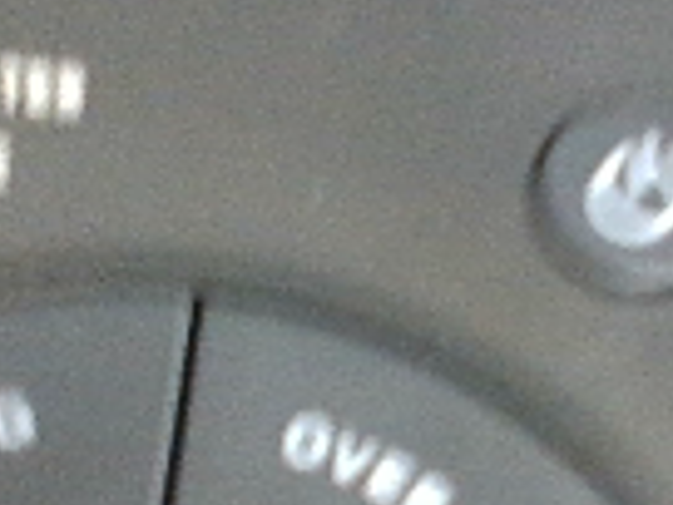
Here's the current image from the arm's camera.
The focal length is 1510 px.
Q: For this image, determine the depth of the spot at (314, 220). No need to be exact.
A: Close to 83 mm.
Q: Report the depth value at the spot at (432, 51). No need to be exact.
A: 87 mm.
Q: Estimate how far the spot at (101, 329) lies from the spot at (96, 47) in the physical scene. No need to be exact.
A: Roughly 17 mm in a straight line.
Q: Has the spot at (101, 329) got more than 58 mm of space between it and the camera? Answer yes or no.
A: yes
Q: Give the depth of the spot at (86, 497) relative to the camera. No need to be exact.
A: Approximately 75 mm.
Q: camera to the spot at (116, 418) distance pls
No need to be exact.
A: 77 mm from the camera.
